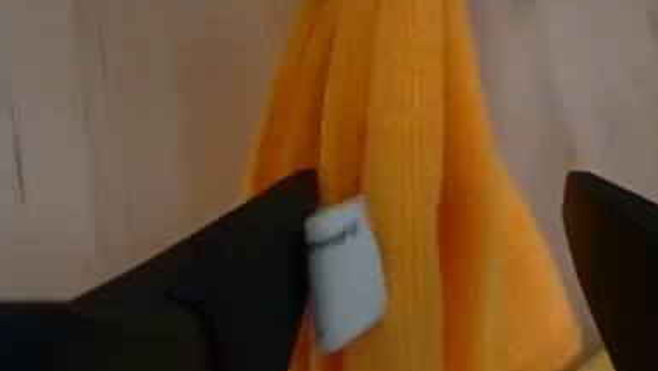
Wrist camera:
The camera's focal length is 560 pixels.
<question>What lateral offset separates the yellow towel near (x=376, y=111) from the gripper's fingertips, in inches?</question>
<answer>Left by 0.6 in.</answer>
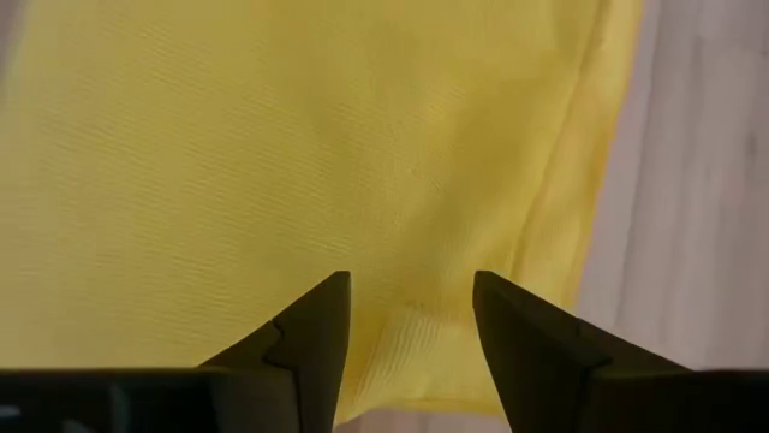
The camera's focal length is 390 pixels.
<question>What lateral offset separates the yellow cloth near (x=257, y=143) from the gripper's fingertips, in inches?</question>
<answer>Left by 2.2 in.</answer>
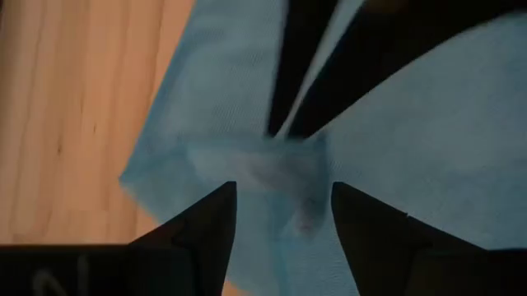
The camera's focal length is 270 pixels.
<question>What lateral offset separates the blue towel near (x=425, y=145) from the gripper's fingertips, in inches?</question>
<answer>Right by 3.9 in.</answer>
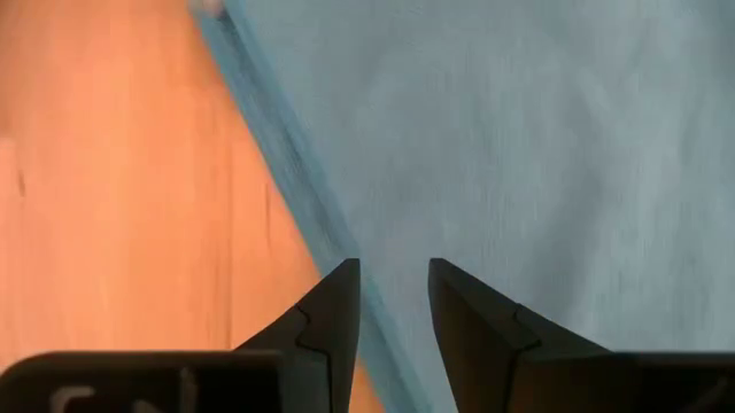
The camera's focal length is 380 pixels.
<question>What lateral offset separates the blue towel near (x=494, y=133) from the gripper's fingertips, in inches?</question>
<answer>Right by 1.6 in.</answer>
